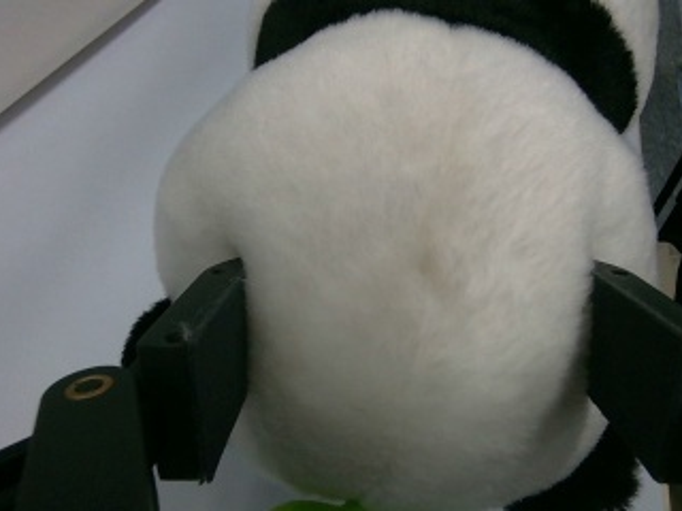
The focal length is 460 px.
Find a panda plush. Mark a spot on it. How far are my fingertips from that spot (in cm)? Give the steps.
Where the fingertips would meet: pixel (410, 286), depth: about 11.4 cm
Panda plush: pixel (410, 265), depth: about 8.3 cm
Forward = object depth - fingertip depth = 8.3 - 11.4 = -3.1 cm
Right of the fingertips: about -0.3 cm
Down from the fingertips: about -0.6 cm
Straight-line distance = sqrt(forward^2 + right^2 + down^2) = sqrt((-3.1)^2 + (-0.3)^2 + (-0.6)^2) = 3.2 cm
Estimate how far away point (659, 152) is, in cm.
115.7
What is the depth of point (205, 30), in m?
0.28
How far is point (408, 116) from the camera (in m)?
0.09
